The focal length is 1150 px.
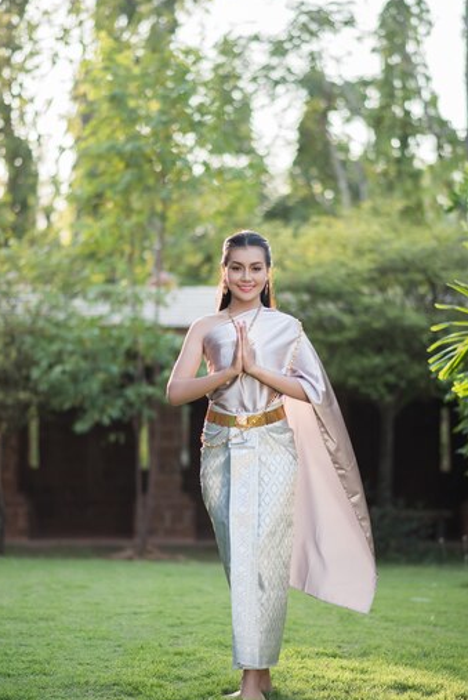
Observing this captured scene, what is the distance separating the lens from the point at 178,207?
13373 mm

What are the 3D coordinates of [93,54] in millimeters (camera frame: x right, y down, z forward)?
(-1696, -3559, 13981)

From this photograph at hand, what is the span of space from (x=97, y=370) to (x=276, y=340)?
7942 mm

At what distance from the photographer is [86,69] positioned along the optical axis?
13349mm

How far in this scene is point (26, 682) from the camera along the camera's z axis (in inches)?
202

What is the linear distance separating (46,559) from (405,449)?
519 centimetres

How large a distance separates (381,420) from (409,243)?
2979 mm

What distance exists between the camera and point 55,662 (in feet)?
18.5

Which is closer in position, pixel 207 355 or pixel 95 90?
pixel 207 355

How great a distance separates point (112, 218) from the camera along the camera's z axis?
13.2 metres

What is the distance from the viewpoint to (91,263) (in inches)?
538

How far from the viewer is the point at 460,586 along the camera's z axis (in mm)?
10044

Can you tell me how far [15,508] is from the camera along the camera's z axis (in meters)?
14.9

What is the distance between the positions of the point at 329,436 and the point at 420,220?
13481 millimetres

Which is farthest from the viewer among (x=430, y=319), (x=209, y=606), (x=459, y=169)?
(x=459, y=169)

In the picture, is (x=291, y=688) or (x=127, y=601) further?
(x=127, y=601)

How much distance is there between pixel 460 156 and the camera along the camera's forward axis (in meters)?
19.5

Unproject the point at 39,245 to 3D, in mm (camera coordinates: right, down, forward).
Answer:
(-2761, -1487, 16416)

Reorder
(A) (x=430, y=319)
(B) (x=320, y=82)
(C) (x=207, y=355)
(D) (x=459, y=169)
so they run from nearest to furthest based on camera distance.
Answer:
1. (C) (x=207, y=355)
2. (A) (x=430, y=319)
3. (D) (x=459, y=169)
4. (B) (x=320, y=82)

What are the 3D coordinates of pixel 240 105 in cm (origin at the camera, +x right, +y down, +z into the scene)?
(13, -464, 2197)

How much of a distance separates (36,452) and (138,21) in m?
7.64

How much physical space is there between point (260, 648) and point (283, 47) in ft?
61.8

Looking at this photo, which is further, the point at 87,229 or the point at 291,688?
the point at 87,229
